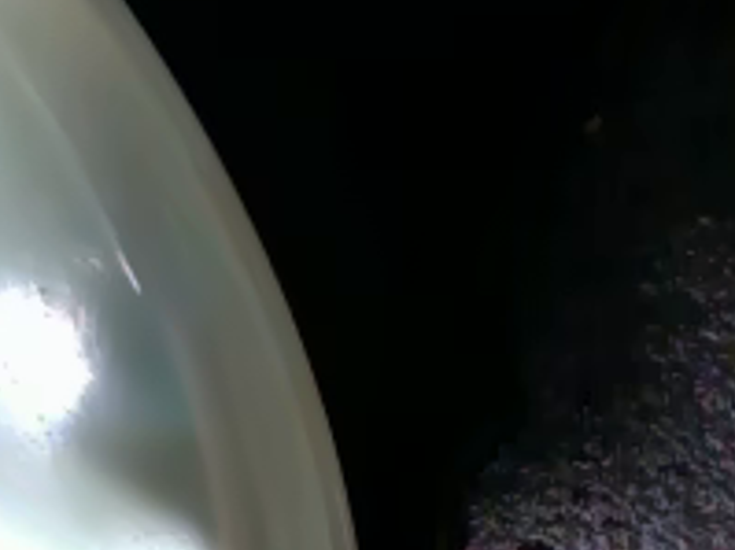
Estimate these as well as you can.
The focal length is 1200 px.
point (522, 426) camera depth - 9 cm
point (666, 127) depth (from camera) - 8 cm
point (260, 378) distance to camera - 9 cm
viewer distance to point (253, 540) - 10 cm
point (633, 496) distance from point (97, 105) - 5 cm
